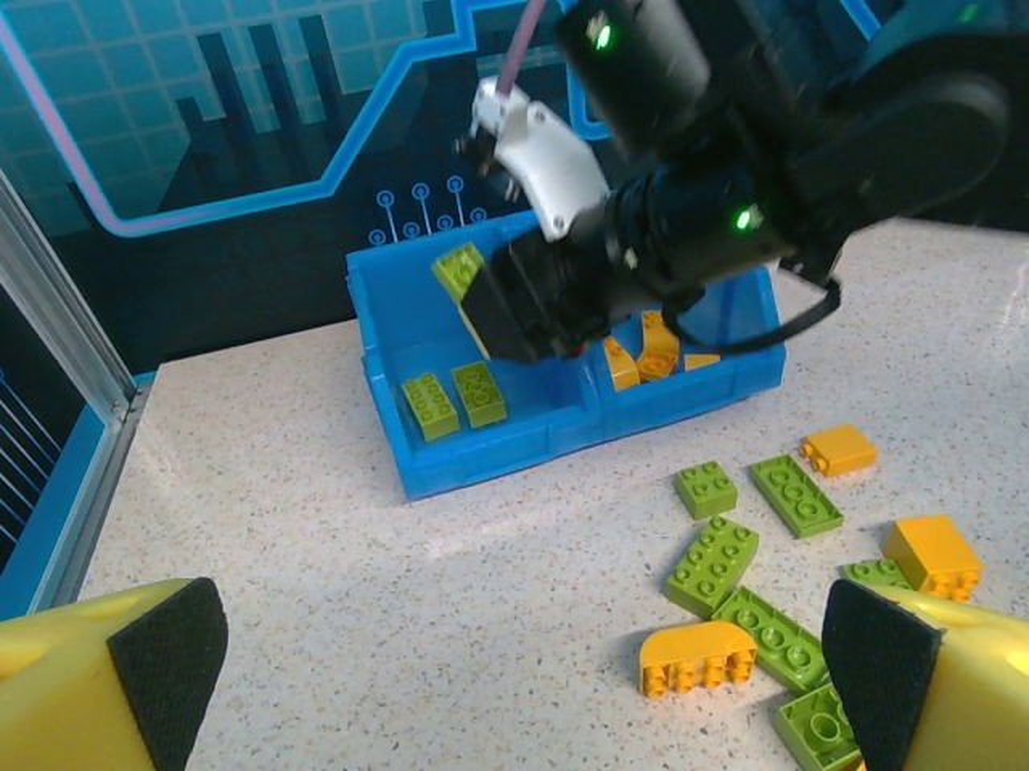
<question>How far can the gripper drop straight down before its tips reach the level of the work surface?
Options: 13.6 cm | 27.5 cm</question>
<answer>27.5 cm</answer>
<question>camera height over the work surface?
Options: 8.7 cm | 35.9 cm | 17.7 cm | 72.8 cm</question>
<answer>35.9 cm</answer>
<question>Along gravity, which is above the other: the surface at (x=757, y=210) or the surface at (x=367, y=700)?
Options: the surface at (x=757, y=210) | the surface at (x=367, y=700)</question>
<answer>the surface at (x=757, y=210)</answer>
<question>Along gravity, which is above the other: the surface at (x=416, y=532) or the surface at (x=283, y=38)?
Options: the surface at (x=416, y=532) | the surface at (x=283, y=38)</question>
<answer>the surface at (x=283, y=38)</answer>
